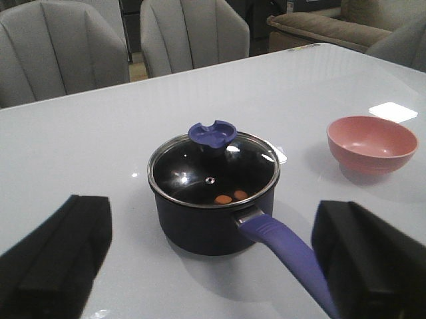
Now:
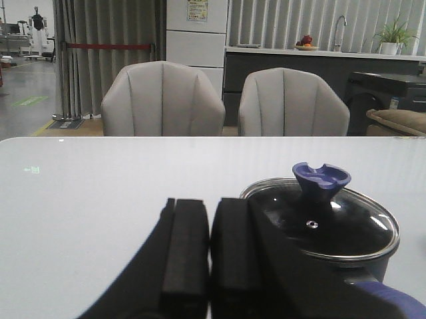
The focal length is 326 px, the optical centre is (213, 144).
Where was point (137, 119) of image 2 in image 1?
[30, 73]
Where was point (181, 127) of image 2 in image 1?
[83, 73]
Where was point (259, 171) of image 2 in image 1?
[169, 116]
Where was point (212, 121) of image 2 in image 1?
[115, 61]
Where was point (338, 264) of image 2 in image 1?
[233, 208]
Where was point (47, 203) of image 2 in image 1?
out of view
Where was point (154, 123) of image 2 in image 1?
[51, 75]
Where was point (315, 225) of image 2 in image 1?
[213, 180]
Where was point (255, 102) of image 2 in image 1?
[156, 32]
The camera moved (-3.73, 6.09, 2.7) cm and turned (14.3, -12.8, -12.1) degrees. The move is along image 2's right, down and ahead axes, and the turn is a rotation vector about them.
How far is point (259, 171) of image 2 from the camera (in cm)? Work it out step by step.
Same point in image 1: (169, 116)
Lens distortion: small
Without the rotation = (169, 116) rotated by (-14.3, 12.8, 12.1) degrees = (240, 197)
Disparity in y = 197 - 171 = 26 px
Pixels from centre = 197 - 144 = 53 px
Depth = (focal length * move down - pixels from centre * move ahead) / disparity = (326 * 6.09 - 53 * 2.7) / 26 = (1985.34 - 143.1) / 26 = 1842.24 / 26 = 70.9 cm
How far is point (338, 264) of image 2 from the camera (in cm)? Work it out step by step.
Same point in image 1: (233, 208)
Lens distortion: small
Without the rotation = (233, 208) rotated by (-14.3, 12.8, 12.1) degrees = (288, 314)
Disparity in x = 288 - 338 = -50 px
Pixels from centre = 288 - 213 = 75 px
Depth = (focal length * move right - pixels from centre * move ahead) / disparity = (326 * (-3.73) - 75 * 2.7) / (-50) = (-1215.98 - 202.5) / (-50) = -1418.48 / (-50) = 28.4 cm
